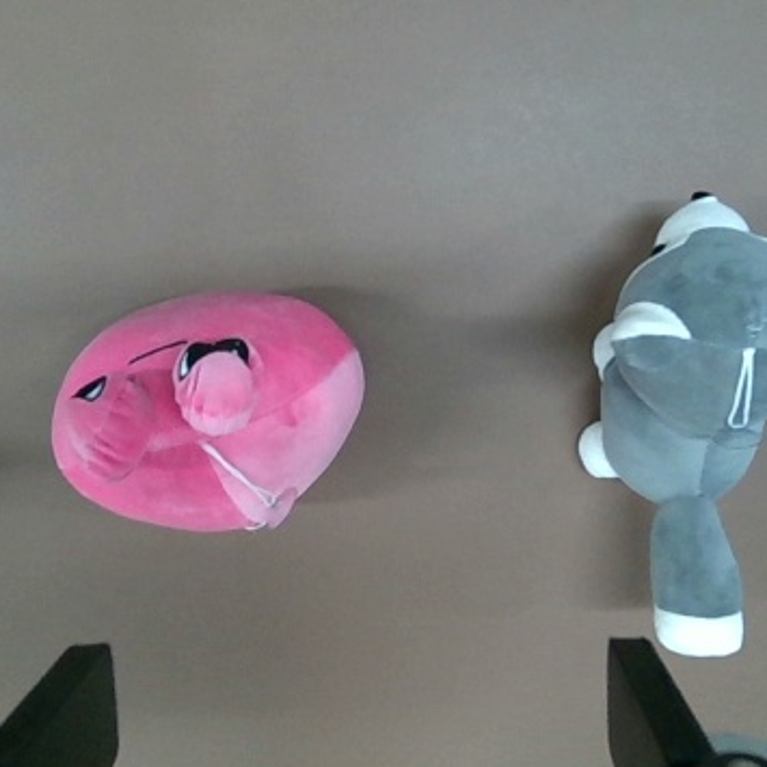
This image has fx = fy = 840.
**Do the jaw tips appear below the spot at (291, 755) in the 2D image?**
no

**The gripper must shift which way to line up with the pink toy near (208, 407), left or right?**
left

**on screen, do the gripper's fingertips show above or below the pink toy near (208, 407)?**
below

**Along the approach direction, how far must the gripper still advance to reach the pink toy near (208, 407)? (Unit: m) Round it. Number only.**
0.24

